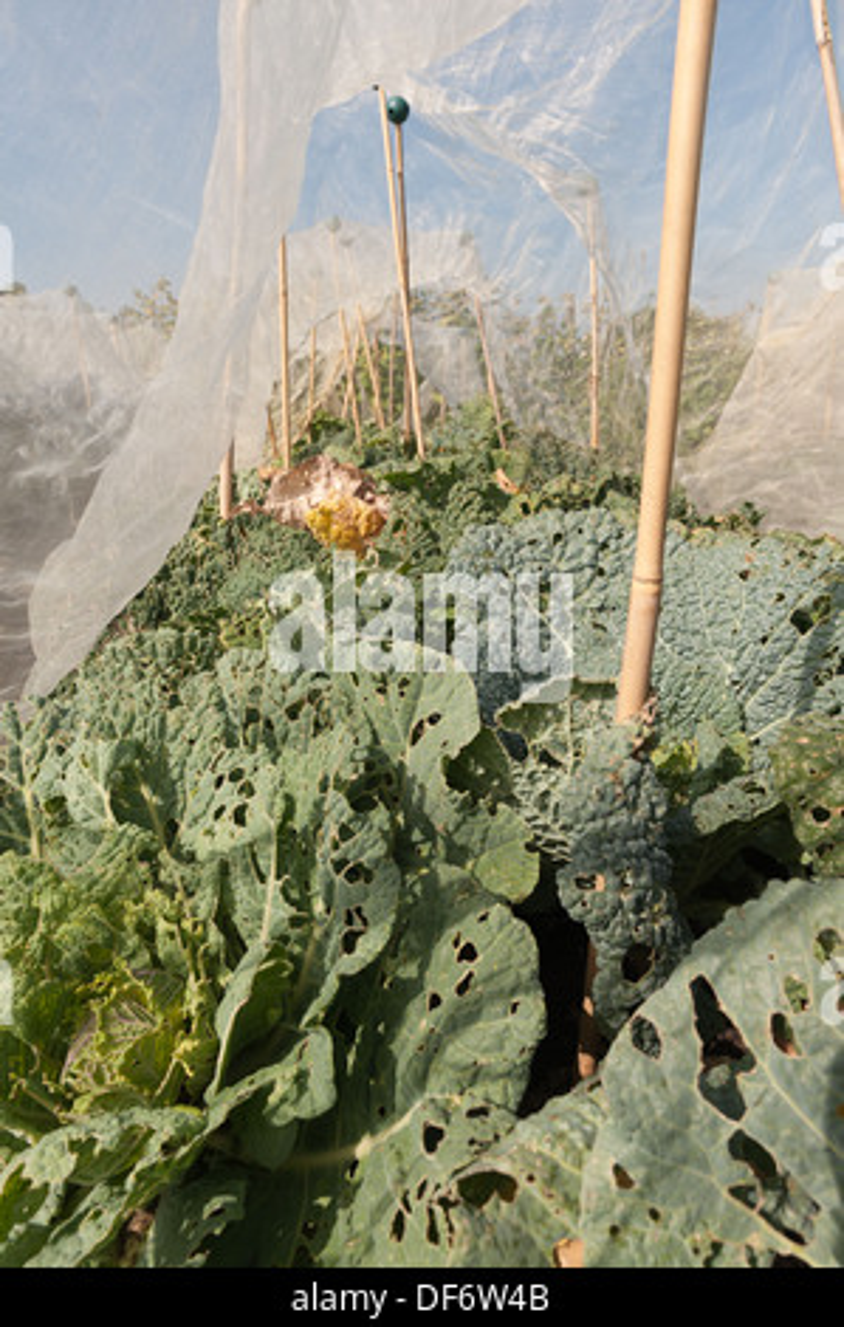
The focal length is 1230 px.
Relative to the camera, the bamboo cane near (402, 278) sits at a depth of 256.0 centimeters.
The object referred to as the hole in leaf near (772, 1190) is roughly 6.4 centimeters long.
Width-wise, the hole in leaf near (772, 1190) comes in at 2.8 centimeters.
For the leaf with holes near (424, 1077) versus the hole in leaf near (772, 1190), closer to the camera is the hole in leaf.
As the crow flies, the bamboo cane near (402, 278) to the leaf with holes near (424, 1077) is 208.4 centimeters.
